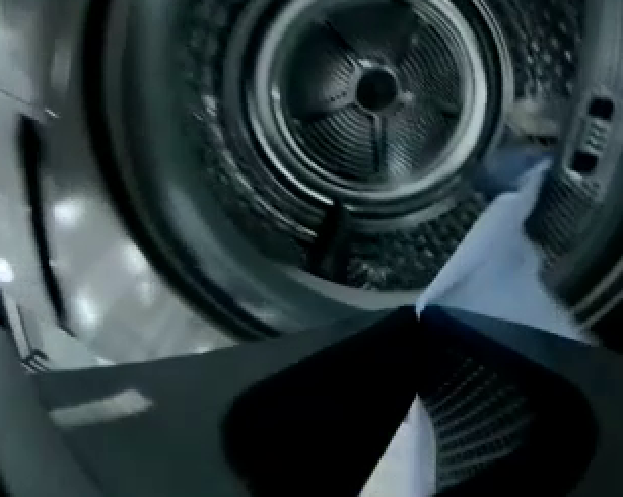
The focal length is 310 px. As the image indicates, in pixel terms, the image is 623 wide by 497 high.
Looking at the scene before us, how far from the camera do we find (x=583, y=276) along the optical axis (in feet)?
0.660

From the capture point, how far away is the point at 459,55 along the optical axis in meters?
0.478

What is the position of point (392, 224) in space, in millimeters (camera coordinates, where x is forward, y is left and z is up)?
(645, -170, 48)

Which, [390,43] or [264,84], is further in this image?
[264,84]

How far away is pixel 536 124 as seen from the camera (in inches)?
11.48

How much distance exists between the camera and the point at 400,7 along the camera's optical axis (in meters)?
0.463

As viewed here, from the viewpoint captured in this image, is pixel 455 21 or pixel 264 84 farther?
pixel 264 84

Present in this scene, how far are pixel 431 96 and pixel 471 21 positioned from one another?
18.2 cm

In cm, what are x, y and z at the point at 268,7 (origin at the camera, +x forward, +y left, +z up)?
(49.8, 11.7, 45.2)

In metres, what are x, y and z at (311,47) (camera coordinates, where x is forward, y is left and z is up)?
(0.548, 0.024, 0.399)

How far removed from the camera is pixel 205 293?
21.7 centimetres

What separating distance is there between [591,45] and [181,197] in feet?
1.101

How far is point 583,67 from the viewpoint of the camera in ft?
0.507

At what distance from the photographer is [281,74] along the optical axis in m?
0.578

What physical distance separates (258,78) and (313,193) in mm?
266

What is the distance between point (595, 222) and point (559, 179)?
0.049m

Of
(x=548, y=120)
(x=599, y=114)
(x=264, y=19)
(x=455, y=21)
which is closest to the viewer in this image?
(x=599, y=114)

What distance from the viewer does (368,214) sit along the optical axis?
0.655 metres

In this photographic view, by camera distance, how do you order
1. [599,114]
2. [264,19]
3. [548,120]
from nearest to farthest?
[599,114] → [548,120] → [264,19]

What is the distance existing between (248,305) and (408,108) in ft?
1.707

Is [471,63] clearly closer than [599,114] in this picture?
No

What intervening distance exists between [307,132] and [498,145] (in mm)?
406

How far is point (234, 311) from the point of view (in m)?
0.221
